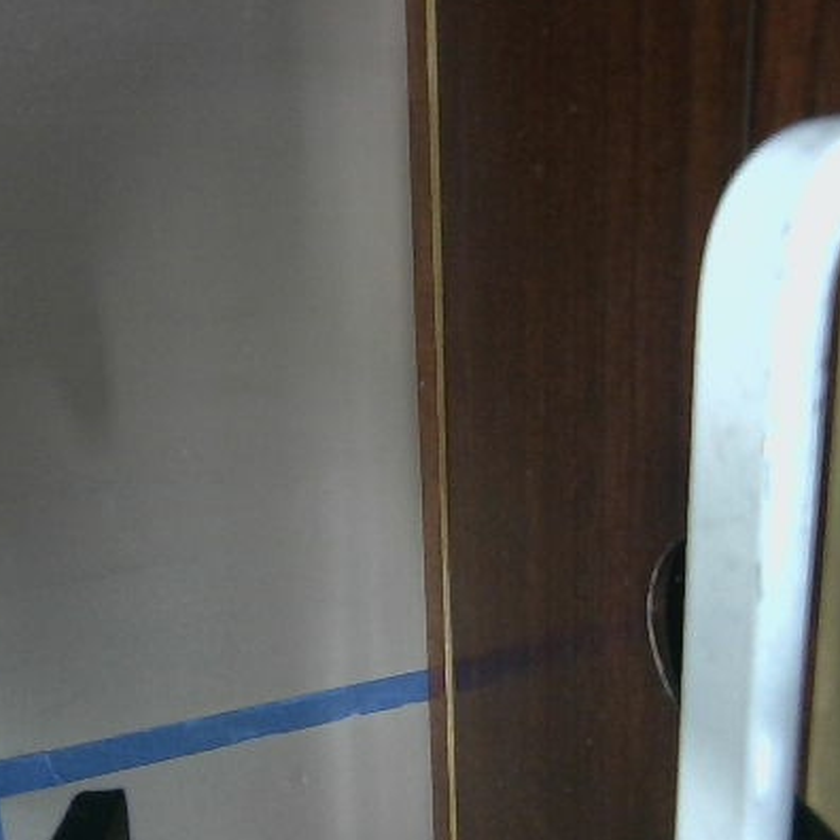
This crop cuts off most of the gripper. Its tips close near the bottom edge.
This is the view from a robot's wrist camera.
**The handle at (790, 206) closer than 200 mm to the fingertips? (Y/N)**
Y.

